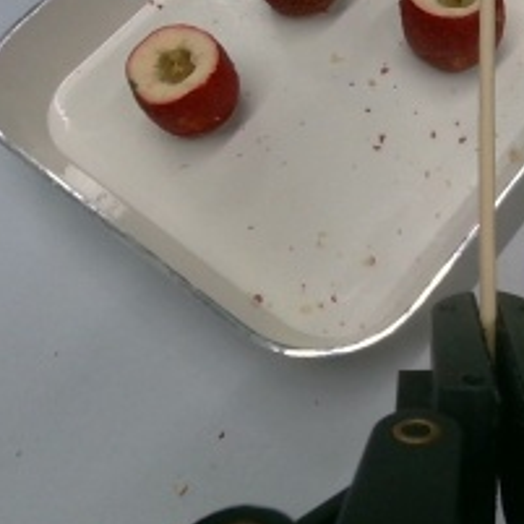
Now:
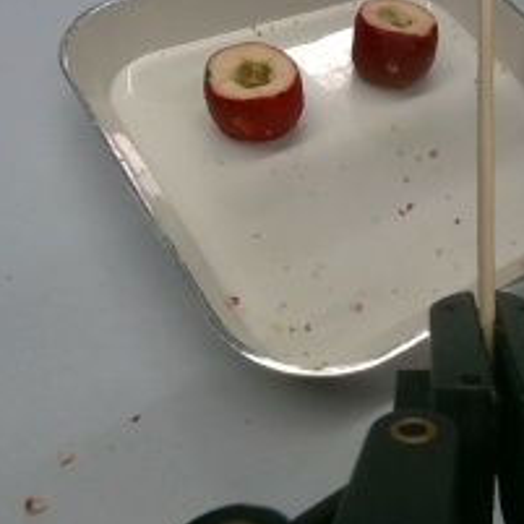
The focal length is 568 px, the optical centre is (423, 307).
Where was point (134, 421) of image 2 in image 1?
[221, 438]
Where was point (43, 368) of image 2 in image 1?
[124, 422]
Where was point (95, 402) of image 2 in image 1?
[181, 435]
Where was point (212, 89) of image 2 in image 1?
[143, 99]
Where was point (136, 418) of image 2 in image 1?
[222, 435]
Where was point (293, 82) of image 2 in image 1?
[217, 56]
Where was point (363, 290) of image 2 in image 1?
[370, 242]
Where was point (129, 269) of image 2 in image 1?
[152, 305]
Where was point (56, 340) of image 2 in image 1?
[122, 394]
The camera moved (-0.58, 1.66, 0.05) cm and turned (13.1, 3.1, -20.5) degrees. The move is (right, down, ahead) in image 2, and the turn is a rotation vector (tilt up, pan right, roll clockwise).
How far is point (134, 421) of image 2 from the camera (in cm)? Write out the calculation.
In image 1: (221, 438)
Lens distortion: small
Corrected for the turn = (221, 438) rotated by (-13.1, -3.1, 20.5) degrees = (110, 491)
Parallax in y = 491 − 421 = 70 px
Pixels from centre = 491 − 307 = 184 px
Depth = (focal length × move down − pixels from centre × move ahead) ÷ parallax = (568 × 1.66 − 184 × 0.05) ÷ 70 = (942.88 − 9.2) ÷ 70 = 933.68 ÷ 70 = 13.3 cm
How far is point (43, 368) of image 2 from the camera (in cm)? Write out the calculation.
In image 1: (124, 422)
Lens distortion: small
Corrected for the turn = (124, 422) rotated by (-13.1, -3.1, 20.5) degrees = (19, 437)
Parallax in y = 437 − 368 = 69 px
Pixels from centre = 437 − 307 = 130 px
Depth = (focal length × move down − pixels from centre × move ahead) ÷ parallax = (568 × 1.66 − 130 × 0.05) ÷ 69 = (942.88 − 6.5) ÷ 69 = 936.38 ÷ 69 = 13.6 cm
